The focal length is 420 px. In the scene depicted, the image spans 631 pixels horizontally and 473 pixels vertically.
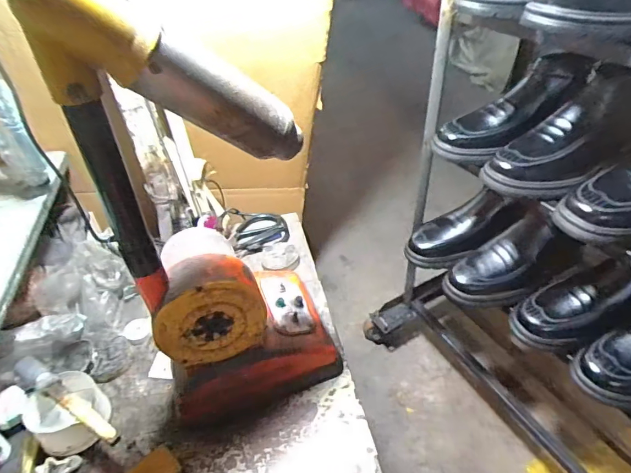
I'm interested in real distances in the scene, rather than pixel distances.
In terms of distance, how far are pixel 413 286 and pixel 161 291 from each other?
0.679 meters

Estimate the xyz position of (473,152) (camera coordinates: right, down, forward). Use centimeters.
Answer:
(24.8, -13.3, 65.5)

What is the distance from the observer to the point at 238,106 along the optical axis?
0.385 metres

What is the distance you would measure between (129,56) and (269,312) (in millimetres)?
388

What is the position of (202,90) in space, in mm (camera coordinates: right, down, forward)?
(-100, -129, 365)

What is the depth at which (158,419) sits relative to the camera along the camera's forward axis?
604mm

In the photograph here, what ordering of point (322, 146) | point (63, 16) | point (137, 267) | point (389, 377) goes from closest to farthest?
point (63, 16), point (137, 267), point (389, 377), point (322, 146)

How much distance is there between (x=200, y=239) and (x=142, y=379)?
0.268 metres

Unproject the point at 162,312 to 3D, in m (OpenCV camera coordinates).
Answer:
(-0.171, 0.084, 0.467)

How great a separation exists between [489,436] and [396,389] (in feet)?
0.698

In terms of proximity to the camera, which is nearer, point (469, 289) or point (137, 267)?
point (137, 267)

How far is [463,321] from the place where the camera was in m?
1.138

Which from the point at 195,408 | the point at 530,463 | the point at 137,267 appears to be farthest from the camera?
the point at 530,463

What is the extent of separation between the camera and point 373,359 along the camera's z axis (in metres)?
1.073

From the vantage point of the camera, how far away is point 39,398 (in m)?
0.552

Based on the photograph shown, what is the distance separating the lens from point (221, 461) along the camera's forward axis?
54.4 cm

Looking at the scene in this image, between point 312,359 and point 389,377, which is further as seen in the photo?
point 389,377

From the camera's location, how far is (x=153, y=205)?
0.770m

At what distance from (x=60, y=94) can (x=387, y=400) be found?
0.907 metres

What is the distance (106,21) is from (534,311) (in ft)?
2.199

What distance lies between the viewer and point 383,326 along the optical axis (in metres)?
1.030

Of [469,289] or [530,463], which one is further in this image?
[530,463]

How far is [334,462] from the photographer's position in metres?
0.539
